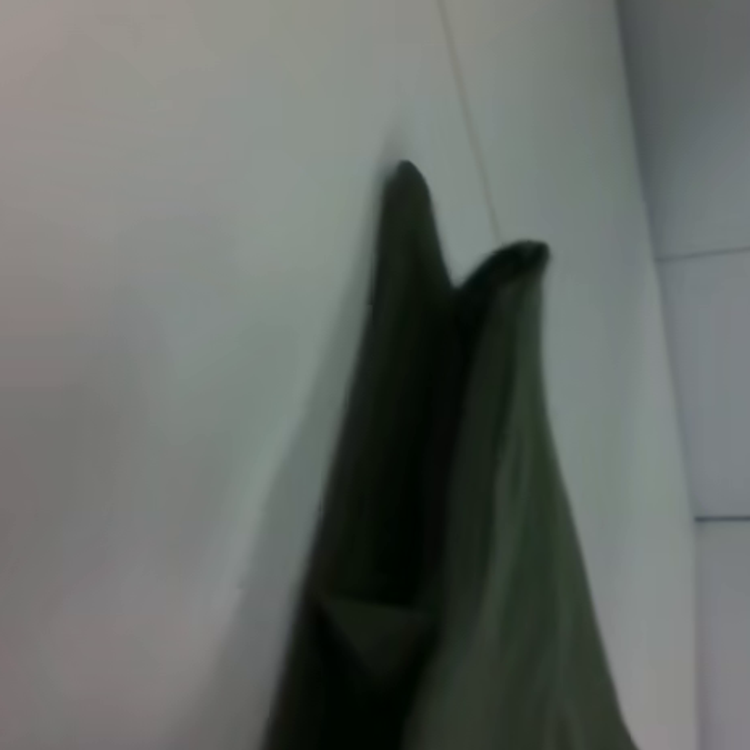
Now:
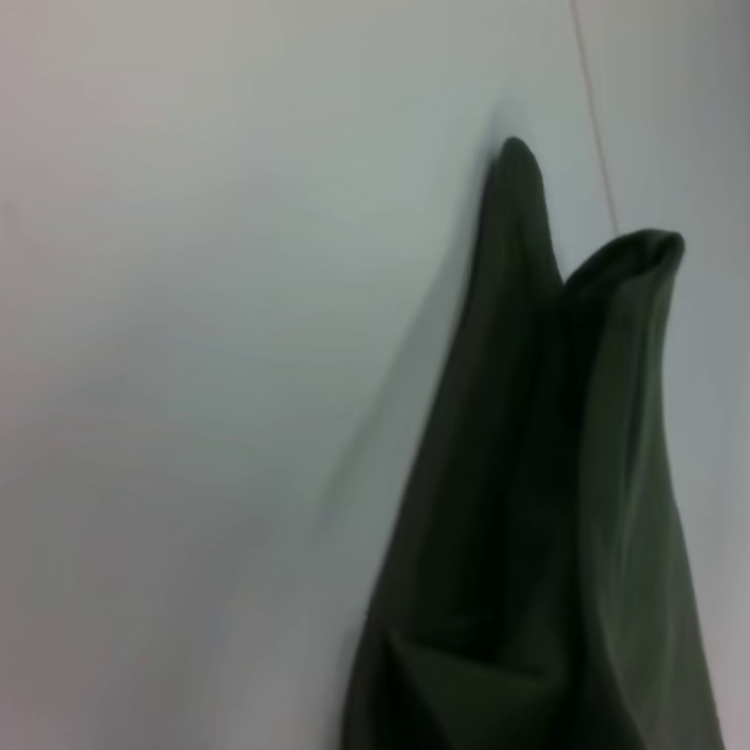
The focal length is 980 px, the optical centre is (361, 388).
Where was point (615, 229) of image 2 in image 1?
[496, 236]
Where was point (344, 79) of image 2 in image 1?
[257, 111]
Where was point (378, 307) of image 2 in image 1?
[293, 308]
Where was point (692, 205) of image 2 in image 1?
[571, 220]
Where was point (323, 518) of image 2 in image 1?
[254, 490]
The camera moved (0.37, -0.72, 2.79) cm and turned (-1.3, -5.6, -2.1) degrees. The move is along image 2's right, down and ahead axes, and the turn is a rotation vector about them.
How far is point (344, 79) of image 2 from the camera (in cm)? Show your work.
Same point in image 1: (257, 111)
Lens distortion: small
Without the rotation = (257, 111) rotated by (1.3, 5.6, 2.1) degrees = (363, 86)
Disparity in x = 363 - 344 = 19 px
Pixels from centre = 363 - 361 = 2 px
Depth = (focal length * move right - pixels from centre * move ahead) / disparity = (980 * 0.37 - 2 * 2.79) / 19 = (362.6 - 5.58) / 19 = 357.02 / 19 = 18.8 cm
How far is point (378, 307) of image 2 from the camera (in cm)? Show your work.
Same point in image 1: (293, 308)
Lens distortion: small
Without the rotation = (293, 308) rotated by (1.3, 5.6, 2.1) degrees = (392, 285)
Disparity in y = 285 - 307 = -22 px
Pixels from centre = 285 - 388 = -103 px
Depth = (focal length * move down - pixels from centre * move ahead) / disparity = (980 * (-0.72) - (-103) * 2.79) / (-22) = (-705.6 - (-287.37)) / (-22) = -418.23 / (-22) = 19.0 cm
